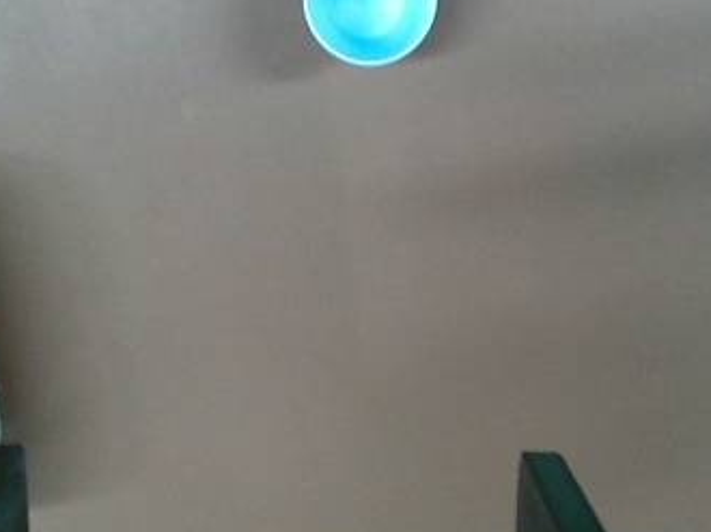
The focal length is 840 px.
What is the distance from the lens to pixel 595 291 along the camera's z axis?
61.9 centimetres

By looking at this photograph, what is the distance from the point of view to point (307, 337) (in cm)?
61.8

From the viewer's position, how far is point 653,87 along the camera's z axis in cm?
57.6

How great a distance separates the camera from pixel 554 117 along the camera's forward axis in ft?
1.90

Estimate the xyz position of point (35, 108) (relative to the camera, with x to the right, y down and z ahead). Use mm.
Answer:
(-220, -108, 558)

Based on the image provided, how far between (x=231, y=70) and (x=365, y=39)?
0.10 m

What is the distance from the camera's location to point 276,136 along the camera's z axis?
573mm

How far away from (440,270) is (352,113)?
131 millimetres

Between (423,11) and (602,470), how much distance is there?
0.38m

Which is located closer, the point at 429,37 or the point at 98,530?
the point at 429,37

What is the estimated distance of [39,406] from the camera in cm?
62.4

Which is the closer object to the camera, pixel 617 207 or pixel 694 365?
pixel 617 207

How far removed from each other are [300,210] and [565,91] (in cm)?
20.2

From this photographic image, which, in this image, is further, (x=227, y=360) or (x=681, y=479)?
(x=681, y=479)

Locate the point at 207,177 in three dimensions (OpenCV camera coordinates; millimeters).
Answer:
(-104, -62, 579)

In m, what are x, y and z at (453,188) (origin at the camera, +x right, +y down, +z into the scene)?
(0.069, -0.056, 0.590)

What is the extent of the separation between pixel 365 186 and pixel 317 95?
0.07m

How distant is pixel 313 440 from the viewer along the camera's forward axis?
2.112 feet

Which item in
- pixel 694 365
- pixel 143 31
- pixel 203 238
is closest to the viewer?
pixel 143 31

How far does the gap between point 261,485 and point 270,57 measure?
0.32 m

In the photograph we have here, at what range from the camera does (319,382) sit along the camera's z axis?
0.63 metres

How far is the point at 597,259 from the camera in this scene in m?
0.61

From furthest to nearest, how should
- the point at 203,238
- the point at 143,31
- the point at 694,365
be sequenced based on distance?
the point at 694,365, the point at 203,238, the point at 143,31
